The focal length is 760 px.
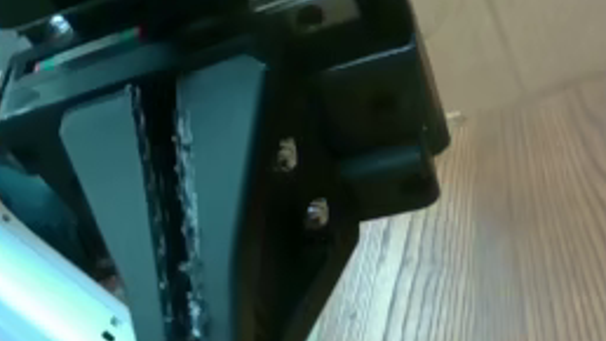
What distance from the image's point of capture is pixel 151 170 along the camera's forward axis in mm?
154

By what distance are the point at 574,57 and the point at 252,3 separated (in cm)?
78.9

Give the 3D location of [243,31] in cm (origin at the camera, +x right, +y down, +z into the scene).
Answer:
(-1.3, -2.9, 16.2)

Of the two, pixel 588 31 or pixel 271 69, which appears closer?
pixel 271 69

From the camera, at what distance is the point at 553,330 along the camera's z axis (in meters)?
0.617

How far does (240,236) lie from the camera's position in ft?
0.471

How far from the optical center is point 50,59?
0.595 feet

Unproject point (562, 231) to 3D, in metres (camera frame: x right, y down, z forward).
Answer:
(0.215, 0.053, 0.707)

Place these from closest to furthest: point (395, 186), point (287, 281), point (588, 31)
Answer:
point (287, 281)
point (395, 186)
point (588, 31)

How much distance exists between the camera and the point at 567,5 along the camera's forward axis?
0.872 meters

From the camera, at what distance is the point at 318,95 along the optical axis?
181 mm

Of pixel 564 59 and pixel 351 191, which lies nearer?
pixel 351 191

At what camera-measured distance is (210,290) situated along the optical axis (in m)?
0.140

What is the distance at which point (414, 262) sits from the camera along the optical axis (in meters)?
0.761

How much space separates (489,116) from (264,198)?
0.809 m

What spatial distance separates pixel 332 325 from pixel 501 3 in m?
0.397

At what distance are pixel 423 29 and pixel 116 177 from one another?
0.782 m

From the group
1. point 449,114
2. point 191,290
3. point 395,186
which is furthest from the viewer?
point 449,114

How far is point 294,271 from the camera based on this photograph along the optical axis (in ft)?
0.566

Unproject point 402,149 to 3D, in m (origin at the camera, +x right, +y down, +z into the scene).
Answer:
(0.023, -0.005, 0.190)

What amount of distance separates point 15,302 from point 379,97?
0.280m

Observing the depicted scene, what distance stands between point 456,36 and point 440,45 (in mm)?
20

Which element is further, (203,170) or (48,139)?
(48,139)
